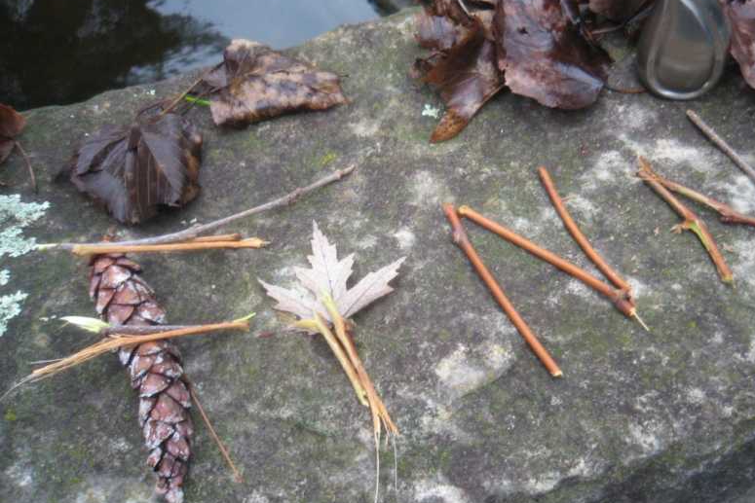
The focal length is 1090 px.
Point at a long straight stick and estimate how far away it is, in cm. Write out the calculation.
Position in the image: (499, 291)
Endpoints: (442, 207), (555, 375)
Size in the image = √((555 − 442)² + (375 − 207)²) = 202 px
Real size ≈ 10.6 cm
Distance = focal length × real size ÷ size in the image = 1090 × 10.6 ÷ 202 = 57.2 cm
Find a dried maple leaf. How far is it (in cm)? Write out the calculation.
Position in the image: (329, 284)
Endpoints: (265, 290), (397, 272)
Size in the image = √((397 − 265)² + (290 − 272)²) = 133 px
Real size ≈ 7.0 cm
Distance = focal length × real size ÷ size in the image = 1090 × 7.0 ÷ 133 = 57.4 cm
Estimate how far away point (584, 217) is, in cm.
61.0
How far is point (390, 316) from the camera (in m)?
0.567
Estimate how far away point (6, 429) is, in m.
0.529
